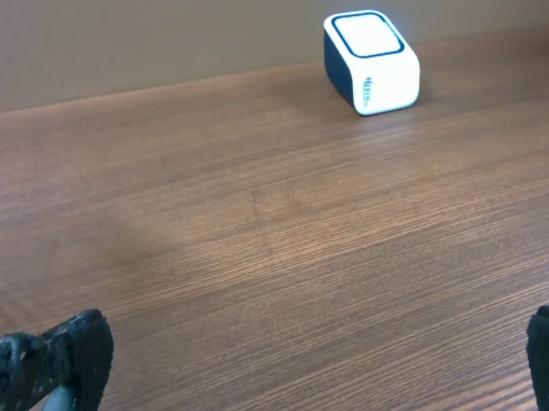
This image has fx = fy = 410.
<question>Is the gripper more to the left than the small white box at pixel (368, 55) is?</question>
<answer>yes</answer>
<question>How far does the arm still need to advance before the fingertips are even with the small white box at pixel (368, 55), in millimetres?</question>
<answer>415</answer>
